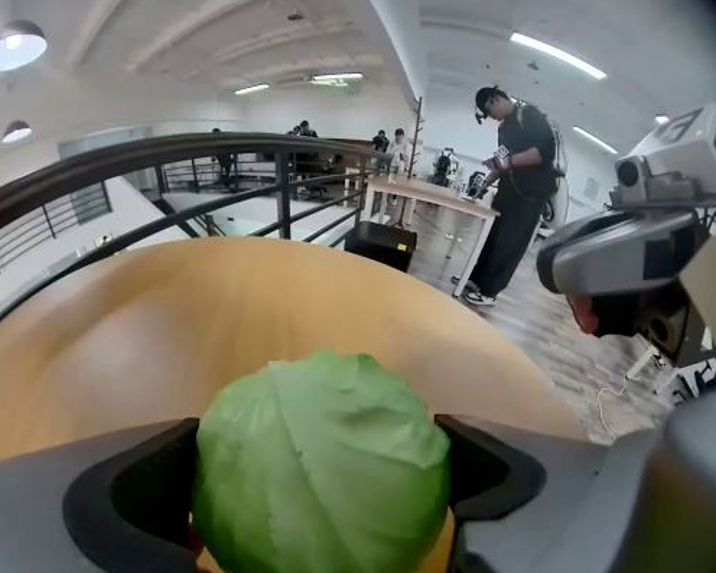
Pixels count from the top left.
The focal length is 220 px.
Of the pair the point at x=211, y=324 and the point at x=302, y=289, the one farther out is the point at x=302, y=289.
The camera sees the point at x=218, y=315 at a depth of 0.206m.
The estimated distance from the point at x=218, y=315 to the point at x=332, y=121 is 6.667m.
